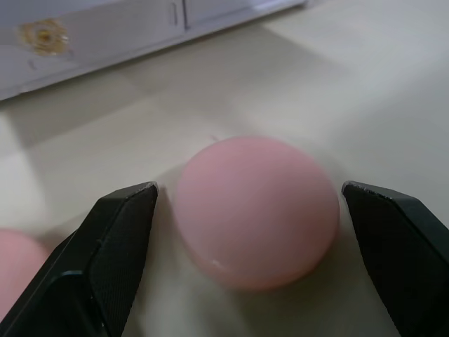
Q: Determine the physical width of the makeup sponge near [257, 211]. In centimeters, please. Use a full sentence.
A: Width-wise, the makeup sponge near [257, 211] comes in at 4.8 centimeters.
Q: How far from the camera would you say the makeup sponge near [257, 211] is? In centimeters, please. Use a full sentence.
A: From the viewpoint of this photo, the makeup sponge near [257, 211] is 8.3 centimeters away.
